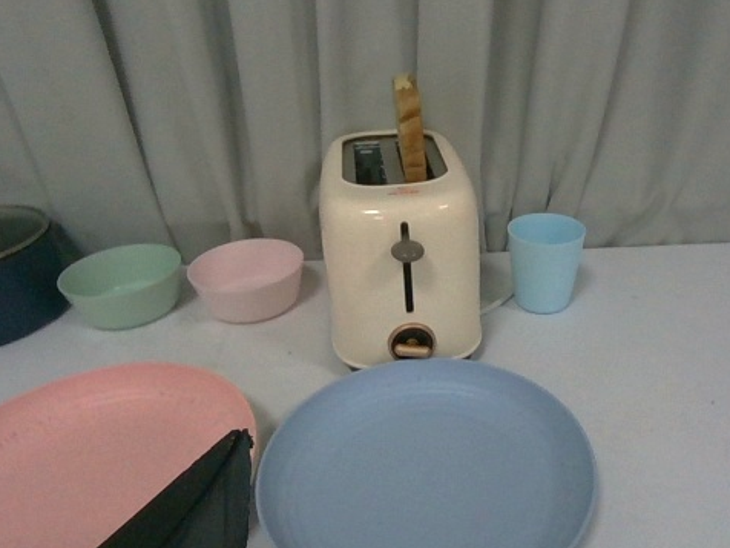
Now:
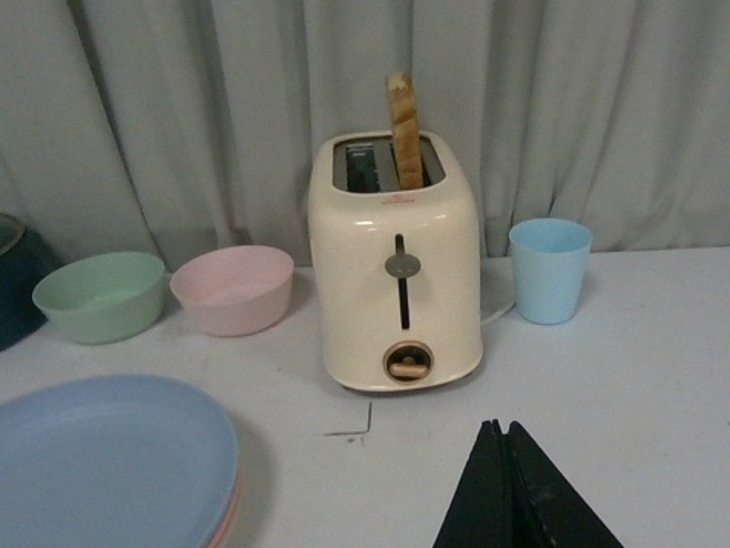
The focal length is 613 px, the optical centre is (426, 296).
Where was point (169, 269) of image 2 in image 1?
[185, 260]
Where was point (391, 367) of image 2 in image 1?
[396, 348]
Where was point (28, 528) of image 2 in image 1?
[60, 490]
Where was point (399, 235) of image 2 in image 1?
[404, 223]
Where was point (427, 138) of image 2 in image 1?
[430, 137]
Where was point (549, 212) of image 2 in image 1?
[546, 208]
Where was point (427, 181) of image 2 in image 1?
[430, 175]
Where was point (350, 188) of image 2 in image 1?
[358, 180]
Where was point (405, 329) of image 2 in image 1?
[409, 311]
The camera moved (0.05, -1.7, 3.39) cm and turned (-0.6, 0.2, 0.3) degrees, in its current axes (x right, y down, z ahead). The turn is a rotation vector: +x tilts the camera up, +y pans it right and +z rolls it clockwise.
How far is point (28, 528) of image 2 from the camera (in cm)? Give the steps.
Match in image 1: (60, 490)
Lens distortion: small
Corrected for the turn = (60, 490) rotated by (0.6, -0.2, -0.3) degrees = (59, 485)
Parallax in y = 485 - 528 = -43 px
Pixels from centre = 485 - 296 = 189 px
Depth = (focal length × move down - pixels from centre × move ahead) / parallax = (613 × (-1.7) - 189 × 3.39) / (-43) = (-1042.1 - 640.71) / (-43) = -1682.81 / (-43) = 39.1 cm
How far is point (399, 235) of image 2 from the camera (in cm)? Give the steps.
Match in image 1: (404, 223)
Lens distortion: small
Corrected for the turn = (404, 223) rotated by (0.6, -0.2, -0.3) degrees = (401, 217)
Parallax in y = 217 - 235 = -18 px
Pixels from centre = 217 - 296 = -79 px
Depth = (focal length × move down - pixels from centre × move ahead) / parallax = (613 × (-1.7) - (-79) × 3.39) / (-18) = (-1042.1 - (-267.81)) / (-18) = -774.29 / (-18) = 43.0 cm
